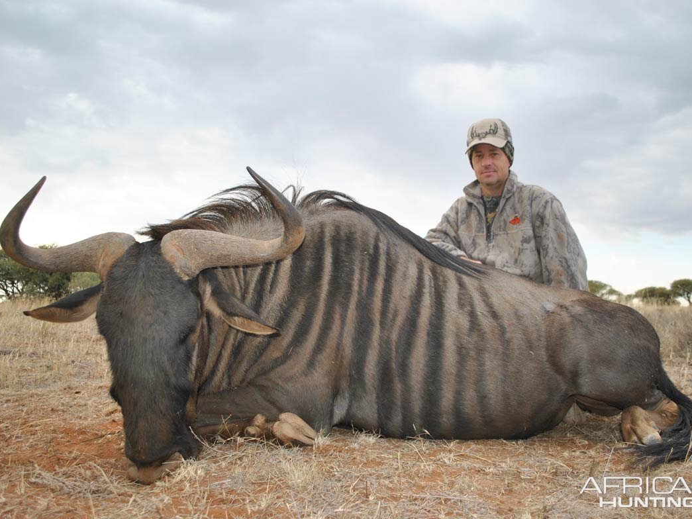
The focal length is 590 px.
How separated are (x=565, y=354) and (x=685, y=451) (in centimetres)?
85

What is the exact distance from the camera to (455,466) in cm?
322

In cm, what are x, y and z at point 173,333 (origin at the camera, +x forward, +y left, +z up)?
(294, 85, -37)

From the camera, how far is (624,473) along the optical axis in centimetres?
314

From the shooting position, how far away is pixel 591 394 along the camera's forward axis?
3867 mm

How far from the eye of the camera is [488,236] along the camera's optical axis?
601 centimetres

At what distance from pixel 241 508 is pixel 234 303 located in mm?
1071

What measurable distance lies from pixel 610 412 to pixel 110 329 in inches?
131

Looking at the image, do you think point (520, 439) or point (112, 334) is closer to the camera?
point (112, 334)

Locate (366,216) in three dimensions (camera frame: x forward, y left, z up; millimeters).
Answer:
(4256, -147, 306)

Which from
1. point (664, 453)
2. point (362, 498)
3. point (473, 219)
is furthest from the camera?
point (473, 219)

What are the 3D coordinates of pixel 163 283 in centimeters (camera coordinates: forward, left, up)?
(304, 93, -12)

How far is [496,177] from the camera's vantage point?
5939mm

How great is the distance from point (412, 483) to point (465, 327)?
1.32 meters

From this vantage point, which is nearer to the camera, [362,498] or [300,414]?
[362,498]

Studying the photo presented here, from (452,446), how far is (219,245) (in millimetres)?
1870

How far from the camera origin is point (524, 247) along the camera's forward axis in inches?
228

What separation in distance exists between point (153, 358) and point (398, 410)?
5.37ft

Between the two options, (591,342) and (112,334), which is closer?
(112,334)

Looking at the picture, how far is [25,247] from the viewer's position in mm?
3399

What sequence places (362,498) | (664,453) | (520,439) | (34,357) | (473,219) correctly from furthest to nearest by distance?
(34,357), (473,219), (520,439), (664,453), (362,498)

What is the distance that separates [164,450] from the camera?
289cm

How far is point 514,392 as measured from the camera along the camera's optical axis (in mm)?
3847
